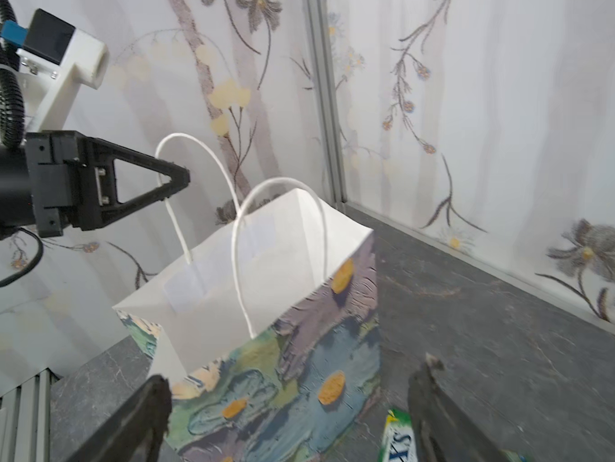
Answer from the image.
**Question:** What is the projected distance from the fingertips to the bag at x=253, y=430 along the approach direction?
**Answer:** 9.0 cm

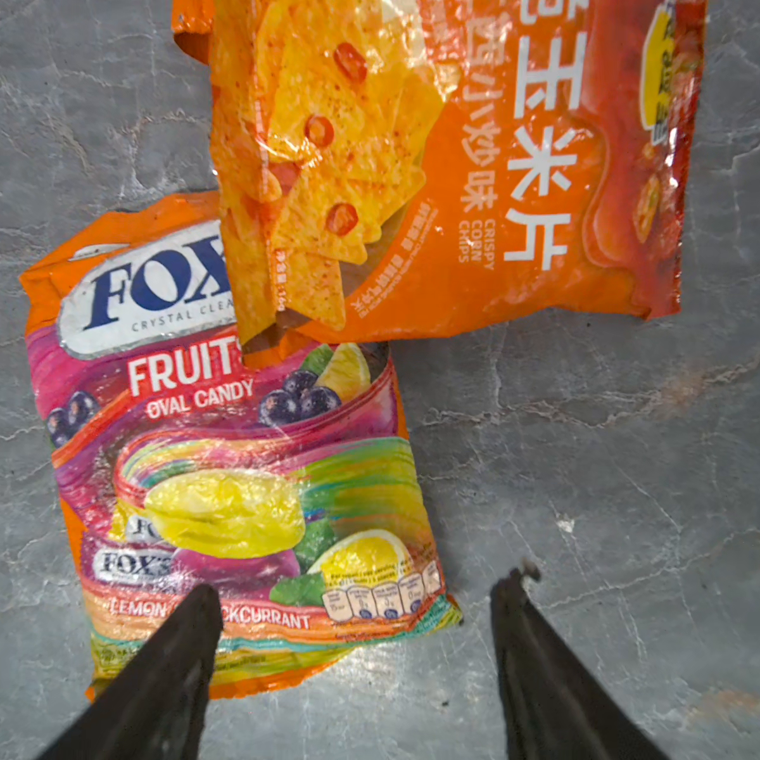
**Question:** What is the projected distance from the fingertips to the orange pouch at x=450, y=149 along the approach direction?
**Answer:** 6.1 cm

